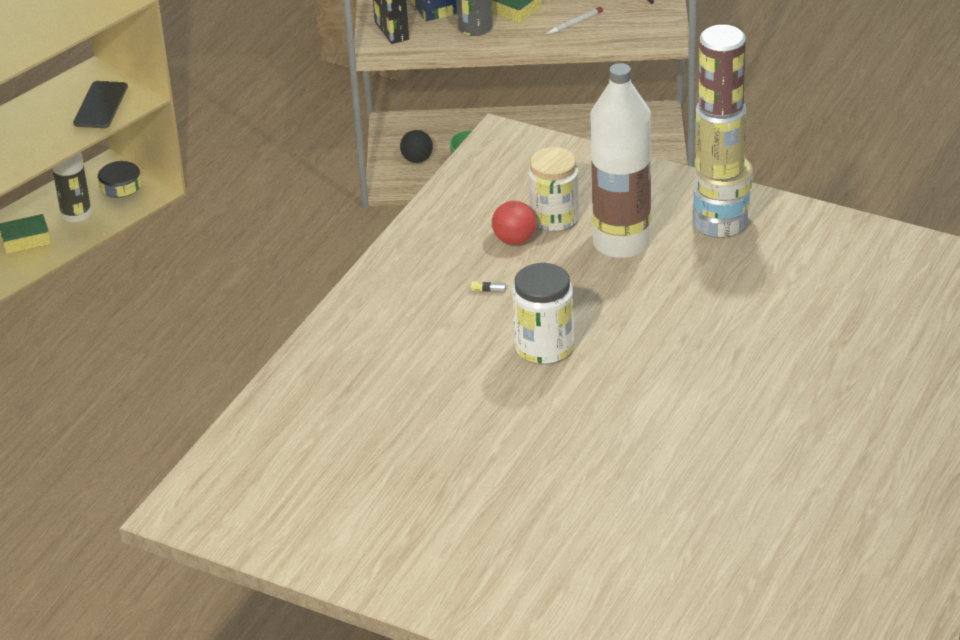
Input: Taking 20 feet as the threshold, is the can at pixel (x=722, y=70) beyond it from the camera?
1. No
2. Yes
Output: 1
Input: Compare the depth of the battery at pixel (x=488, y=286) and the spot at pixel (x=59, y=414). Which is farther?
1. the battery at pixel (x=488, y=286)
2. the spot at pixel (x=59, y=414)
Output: 2
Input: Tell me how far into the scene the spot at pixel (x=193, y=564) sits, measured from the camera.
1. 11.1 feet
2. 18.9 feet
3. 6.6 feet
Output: 1
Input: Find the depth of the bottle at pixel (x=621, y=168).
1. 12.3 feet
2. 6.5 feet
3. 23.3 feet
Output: 1
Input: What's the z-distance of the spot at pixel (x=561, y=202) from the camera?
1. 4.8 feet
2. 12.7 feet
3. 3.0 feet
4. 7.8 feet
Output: 2
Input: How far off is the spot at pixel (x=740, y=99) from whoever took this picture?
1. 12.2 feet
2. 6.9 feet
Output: 1
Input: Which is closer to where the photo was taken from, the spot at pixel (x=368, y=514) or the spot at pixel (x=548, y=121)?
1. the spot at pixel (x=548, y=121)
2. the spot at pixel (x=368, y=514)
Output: 2
